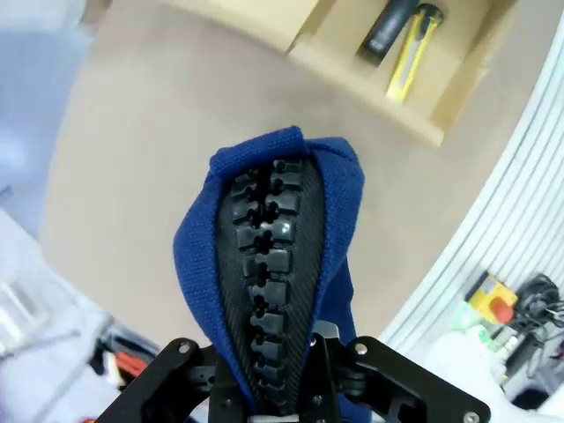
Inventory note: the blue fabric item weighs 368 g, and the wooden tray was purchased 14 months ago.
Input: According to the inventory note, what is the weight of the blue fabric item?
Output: 368 g
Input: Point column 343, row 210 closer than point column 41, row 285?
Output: yes
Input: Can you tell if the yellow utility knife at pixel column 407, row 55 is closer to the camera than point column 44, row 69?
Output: yes
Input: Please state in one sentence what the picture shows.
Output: The picture shows a blue fabric item with a black, ridged inner surface held by a black gripper above a tan surface, with a wooden tray containing a few tools nearby.
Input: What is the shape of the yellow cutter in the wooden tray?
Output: It is long, narrow and straight.
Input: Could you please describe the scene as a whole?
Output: The view looks down past a black mechanical gripper that holds a blue fabric item with a black, segmented strip inside it. Beneath it is a tan surface bearing a light wooden tray with compartments, in which a yellow cutter and a dark object lie. The blurred surroundings include a pale ridged surface, a yellow control box with a red button, and dark cables.
